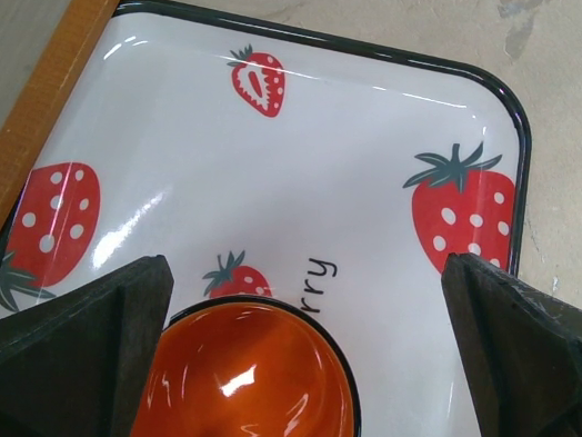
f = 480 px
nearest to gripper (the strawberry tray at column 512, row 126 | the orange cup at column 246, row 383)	the orange cup
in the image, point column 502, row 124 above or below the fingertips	above
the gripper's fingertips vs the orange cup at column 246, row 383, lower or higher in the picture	higher
